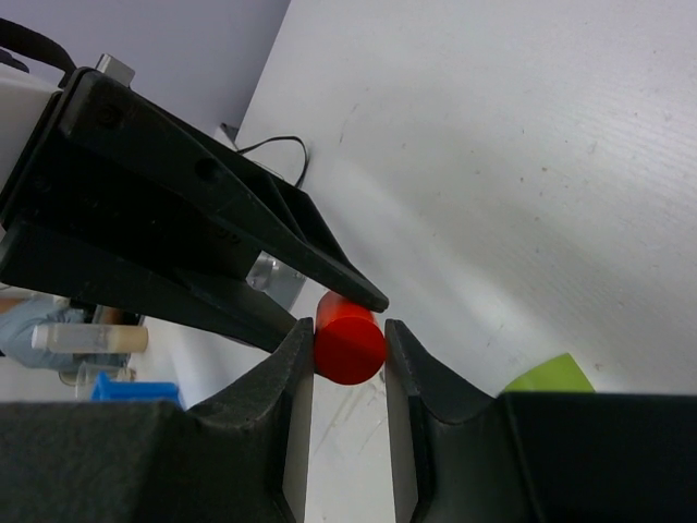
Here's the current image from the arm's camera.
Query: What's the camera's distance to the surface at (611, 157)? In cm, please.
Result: 24.0 centimeters.
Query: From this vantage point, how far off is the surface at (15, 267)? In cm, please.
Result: 13.1 centimeters.
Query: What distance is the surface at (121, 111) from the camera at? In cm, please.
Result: 13.2 centimeters.
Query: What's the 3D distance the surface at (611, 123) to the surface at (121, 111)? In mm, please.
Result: 249 millimeters.
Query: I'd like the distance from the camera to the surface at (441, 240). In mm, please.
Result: 325 millimeters.
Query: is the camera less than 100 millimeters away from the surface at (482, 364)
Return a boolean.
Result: False
